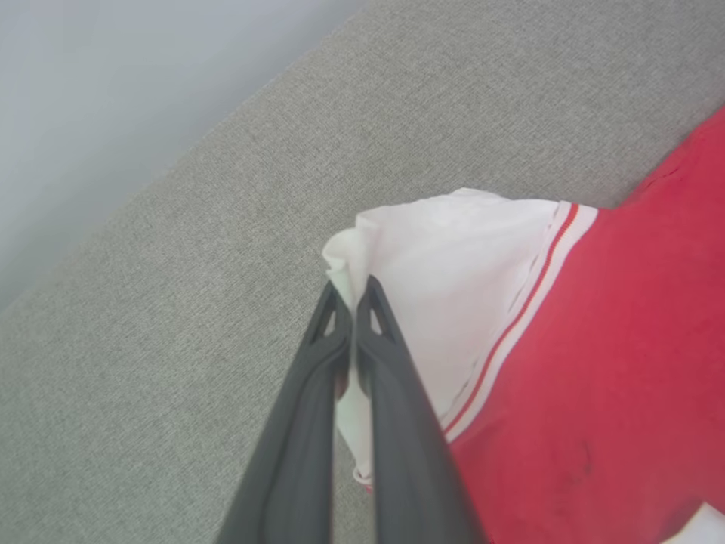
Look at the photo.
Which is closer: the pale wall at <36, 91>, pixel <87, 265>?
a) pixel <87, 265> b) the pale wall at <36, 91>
a
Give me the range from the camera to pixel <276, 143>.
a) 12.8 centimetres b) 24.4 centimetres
b
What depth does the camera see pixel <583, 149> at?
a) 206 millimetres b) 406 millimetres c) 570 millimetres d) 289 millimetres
a
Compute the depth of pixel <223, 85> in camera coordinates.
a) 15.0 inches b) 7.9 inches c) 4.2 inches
a
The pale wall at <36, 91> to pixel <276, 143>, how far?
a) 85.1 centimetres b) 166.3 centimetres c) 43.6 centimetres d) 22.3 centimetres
d
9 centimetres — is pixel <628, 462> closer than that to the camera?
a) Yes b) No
b
